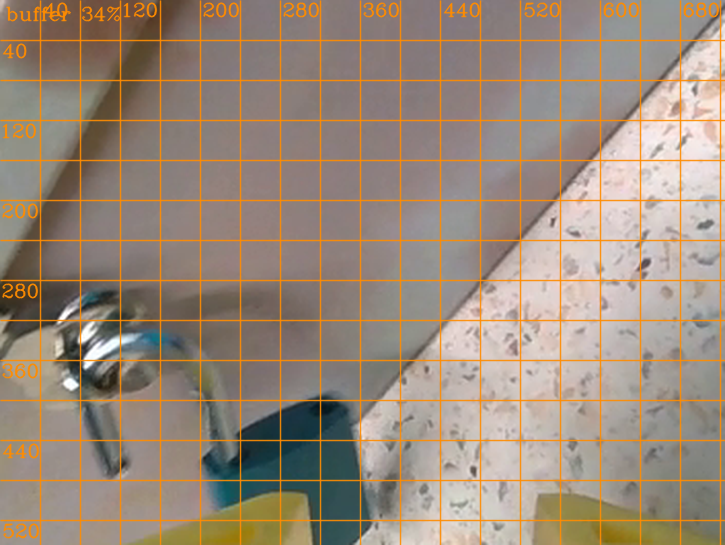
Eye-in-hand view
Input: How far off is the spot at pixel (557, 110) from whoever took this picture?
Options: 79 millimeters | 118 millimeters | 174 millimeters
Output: 118 millimeters
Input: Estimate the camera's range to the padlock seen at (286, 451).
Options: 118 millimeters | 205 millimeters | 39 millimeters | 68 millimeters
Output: 118 millimeters
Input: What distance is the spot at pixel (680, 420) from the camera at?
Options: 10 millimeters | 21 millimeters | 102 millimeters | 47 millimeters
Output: 102 millimeters
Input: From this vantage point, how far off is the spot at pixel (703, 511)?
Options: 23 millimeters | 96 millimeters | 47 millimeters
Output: 96 millimeters
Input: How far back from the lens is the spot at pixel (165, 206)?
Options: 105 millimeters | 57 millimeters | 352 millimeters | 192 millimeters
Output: 105 millimeters
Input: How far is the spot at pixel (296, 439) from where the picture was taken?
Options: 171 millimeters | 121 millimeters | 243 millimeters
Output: 121 millimeters
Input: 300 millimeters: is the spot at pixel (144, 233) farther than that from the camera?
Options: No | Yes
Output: No
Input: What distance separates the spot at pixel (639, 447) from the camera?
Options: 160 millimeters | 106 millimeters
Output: 106 millimeters
